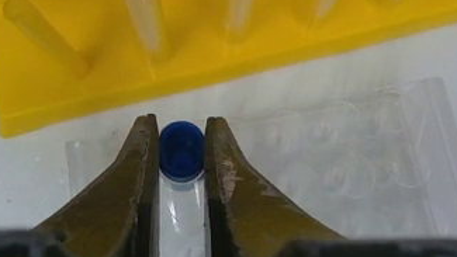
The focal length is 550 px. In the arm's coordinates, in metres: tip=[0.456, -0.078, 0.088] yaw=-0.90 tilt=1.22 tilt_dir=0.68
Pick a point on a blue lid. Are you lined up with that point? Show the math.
Blue lid: at (182, 136)
Spot straight below the gripper: (184, 129)
Offset right in the picture ≈ 0.000 m
Offset up in the picture ≈ -0.005 m
Picture right, in the arm's axes = (cos(yaw), sin(yaw)) = (cos(-0.90), sin(-0.90)) = (0.622, -0.783)
Picture up, in the arm's axes = (-sin(yaw), cos(yaw)) = (0.783, 0.622)
Move = offset right * picture right + offset up * picture up = 0.000 * (0.622, -0.783) + (-0.005) * (0.783, 0.622) = (-0.004, -0.003) m
Target = tip + move = (0.456, -0.078) + (-0.004, -0.003) = (0.452, -0.081) m
Length of the move = sqrt((-0.004)^2 + (-0.003)^2) = 0.005 m
Lined up (within 0.02 m)? 0.005 < 0.02, so yes
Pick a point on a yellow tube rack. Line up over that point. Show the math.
Yellow tube rack: at (69, 56)
Spot straight below the gripper: (184, 129)
Offset right in the picture ≈ -0.043 m
Offset up in the picture ≈ 0.036 m
Picture right, in the arm's axes = (cos(yaw), sin(yaw)) = (cos(-0.90), sin(-0.90)) = (0.622, -0.783)
Picture up, in the arm's axes = (-sin(yaw), cos(yaw)) = (0.783, 0.622)
Move = offset right * picture right + offset up * picture up = -0.043 * (0.622, -0.783) + 0.036 * (0.783, 0.622) = (0.001, 0.056) m
Target = tip + move = (0.456, -0.078) + (0.001, 0.056) = (0.457, -0.022) m
Length of the move = sqrt(0.001^2 + 0.056^2) = 0.056 m
Lined up to begin with (within 0.02 m)? 0.056 >= 0.02, so no
